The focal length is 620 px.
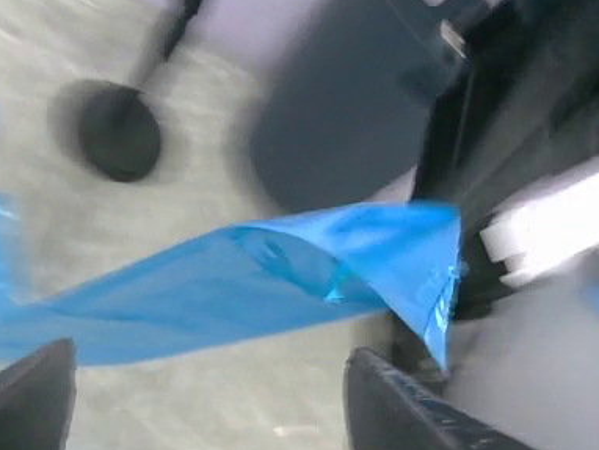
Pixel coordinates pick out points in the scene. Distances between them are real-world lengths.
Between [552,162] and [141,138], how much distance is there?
425 mm

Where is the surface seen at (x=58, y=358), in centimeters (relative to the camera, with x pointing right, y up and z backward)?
(-5.4, -3.0, -13.2)

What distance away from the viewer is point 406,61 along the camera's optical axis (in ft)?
1.638

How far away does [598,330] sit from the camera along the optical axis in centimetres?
79.4

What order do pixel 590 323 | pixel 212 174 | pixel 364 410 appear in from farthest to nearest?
pixel 590 323 → pixel 212 174 → pixel 364 410

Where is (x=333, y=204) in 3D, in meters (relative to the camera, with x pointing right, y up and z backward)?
(0.033, 0.020, -0.630)

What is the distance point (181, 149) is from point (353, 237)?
1.453 feet

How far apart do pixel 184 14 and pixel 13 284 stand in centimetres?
24.3

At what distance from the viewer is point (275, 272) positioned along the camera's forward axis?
211mm

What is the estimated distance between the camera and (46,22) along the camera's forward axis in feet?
1.978

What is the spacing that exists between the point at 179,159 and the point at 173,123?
0.150ft

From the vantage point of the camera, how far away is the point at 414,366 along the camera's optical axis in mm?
612

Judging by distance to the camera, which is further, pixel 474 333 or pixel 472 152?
pixel 474 333

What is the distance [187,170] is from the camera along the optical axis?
0.602 metres

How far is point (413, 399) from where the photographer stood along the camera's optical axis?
10.7 centimetres

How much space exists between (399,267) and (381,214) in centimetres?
2.1

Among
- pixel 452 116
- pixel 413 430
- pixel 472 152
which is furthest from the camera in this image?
pixel 452 116

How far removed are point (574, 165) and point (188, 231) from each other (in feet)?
1.292

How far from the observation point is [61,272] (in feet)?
1.533

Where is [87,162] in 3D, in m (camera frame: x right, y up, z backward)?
(-0.190, 0.056, -0.539)

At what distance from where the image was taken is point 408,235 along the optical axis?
0.665 ft

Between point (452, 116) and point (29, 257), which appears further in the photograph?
point (29, 257)
